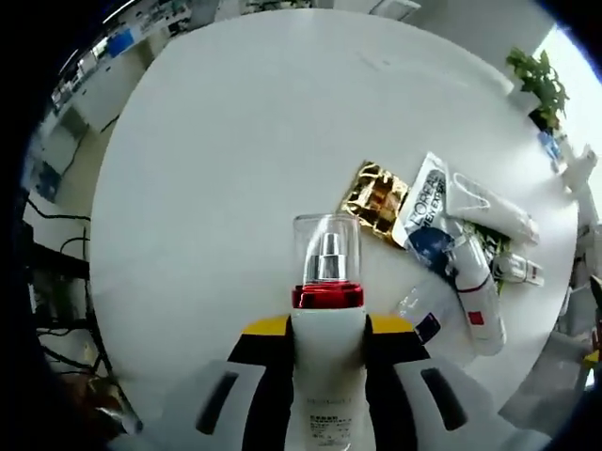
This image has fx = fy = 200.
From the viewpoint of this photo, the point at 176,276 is 12.2 centimetres away.
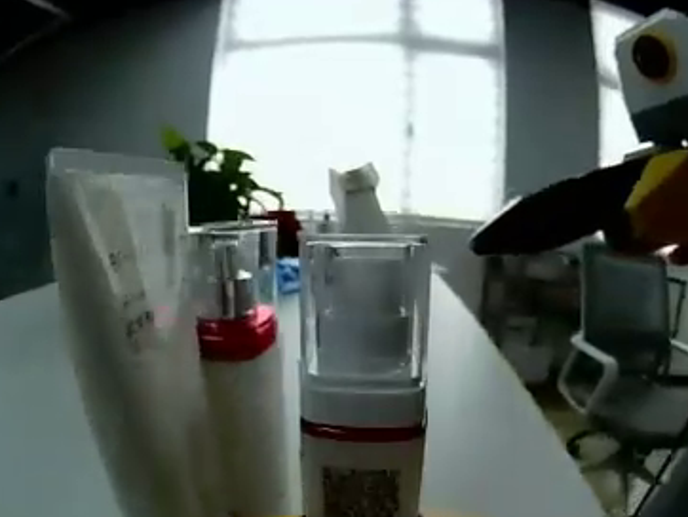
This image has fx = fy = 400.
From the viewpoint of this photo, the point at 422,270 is 7.8 centimetres away.
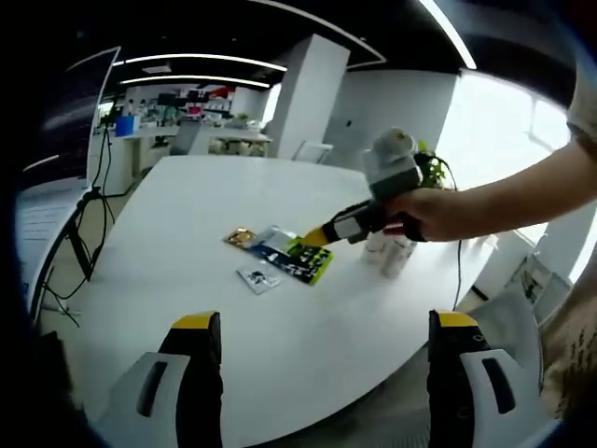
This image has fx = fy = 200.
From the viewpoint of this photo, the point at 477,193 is 15.6 centimetres away.
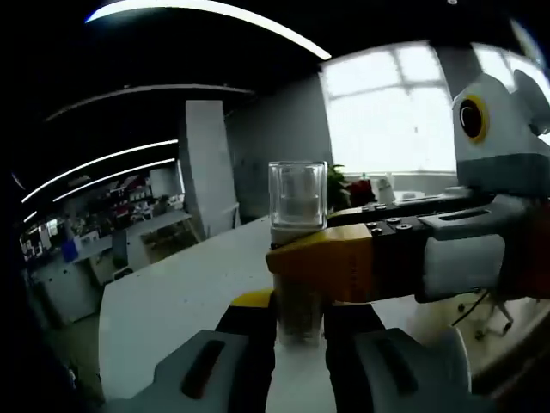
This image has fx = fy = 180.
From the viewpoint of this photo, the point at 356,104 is 199.1 centimetres away.
